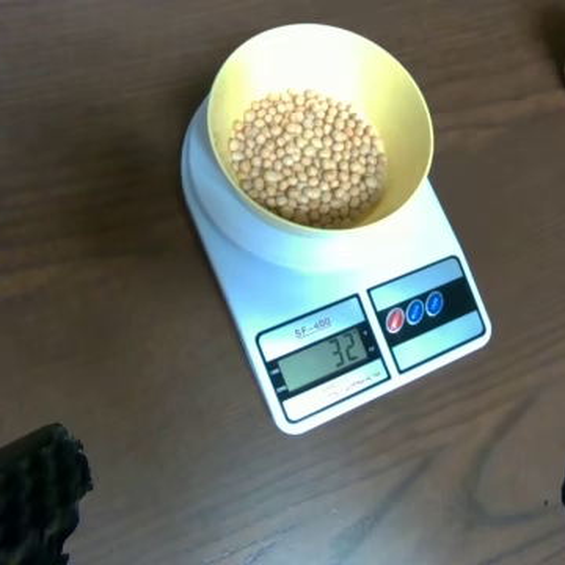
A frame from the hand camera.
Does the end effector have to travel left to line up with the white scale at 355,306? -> no
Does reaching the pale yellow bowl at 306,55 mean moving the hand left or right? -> left
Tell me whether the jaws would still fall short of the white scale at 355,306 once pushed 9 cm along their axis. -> yes
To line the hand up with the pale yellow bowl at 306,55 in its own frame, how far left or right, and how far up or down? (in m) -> Go 0.01 m to the left and 0.06 m up.
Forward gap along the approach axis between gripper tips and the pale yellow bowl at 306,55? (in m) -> The pale yellow bowl at 306,55: 0.24 m.
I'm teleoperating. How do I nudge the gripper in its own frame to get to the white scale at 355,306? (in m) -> The hand-frame displacement from the fingertips to the white scale at 355,306 is 0.02 m to the right, 0.08 m down and 0.20 m forward.
